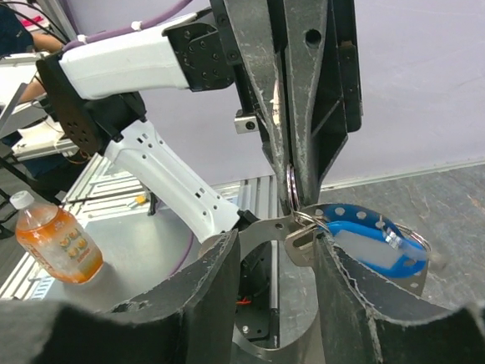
Determine the physical width of the orange drink bottle. Use a full sentence. Answer: In reality, the orange drink bottle is 9.9 cm wide.
Work out whether the orange drink bottle or the blue-headed key is the more distant one. Use a full sentence. Answer: Between the orange drink bottle and the blue-headed key, the more distant from the lens is the orange drink bottle.
How far does the orange drink bottle extend at its longest? Use a full sentence. Answer: From one end to the other, the orange drink bottle is roughly 19.1 cm.
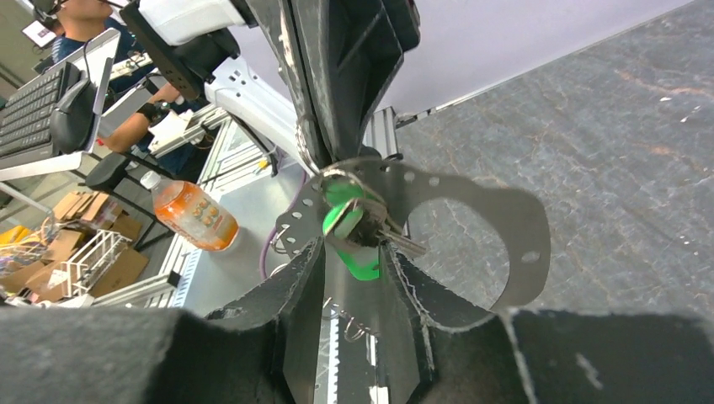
Determine the physical width of the orange bottle. Use a full sentence. Answer: In reality, the orange bottle is 9.2 cm wide.
Work out whether the orange bottle or the green key is the more distant one. Use a full sentence. Answer: Between the orange bottle and the green key, the more distant from the lens is the orange bottle.
How far does the orange bottle extend at its longest? Use a full sentence. Answer: From one end to the other, the orange bottle is roughly 17.7 cm.
